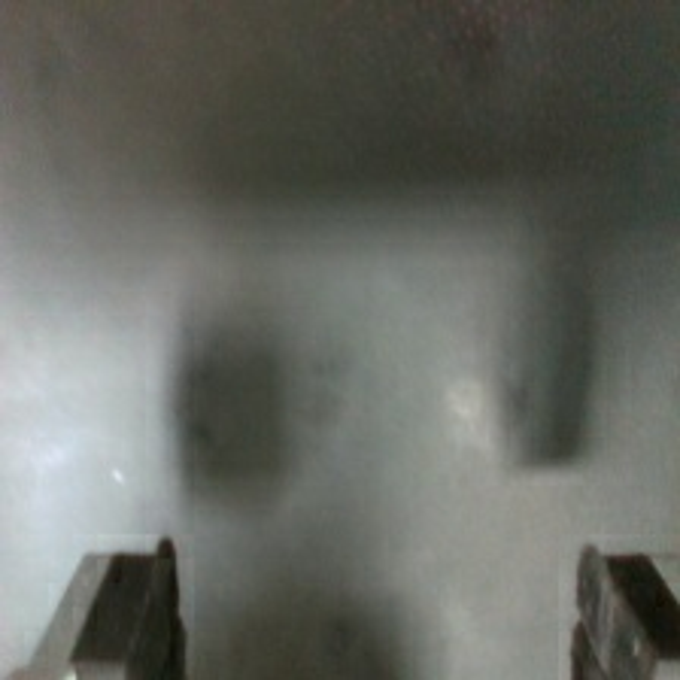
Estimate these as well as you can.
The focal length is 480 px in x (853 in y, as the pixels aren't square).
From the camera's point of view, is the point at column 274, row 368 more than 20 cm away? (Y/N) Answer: N
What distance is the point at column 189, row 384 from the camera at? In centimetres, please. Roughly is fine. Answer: The camera is 10 cm from the point at column 189, row 384.
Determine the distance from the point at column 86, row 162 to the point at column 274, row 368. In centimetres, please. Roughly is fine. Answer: 4 cm or so.
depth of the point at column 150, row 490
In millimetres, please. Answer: Close to 102 mm.
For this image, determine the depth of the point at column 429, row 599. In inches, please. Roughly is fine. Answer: The point at column 429, row 599 sits about 4 in away.
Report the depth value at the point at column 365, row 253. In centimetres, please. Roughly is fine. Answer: It's roughly 9 cm from the lens.
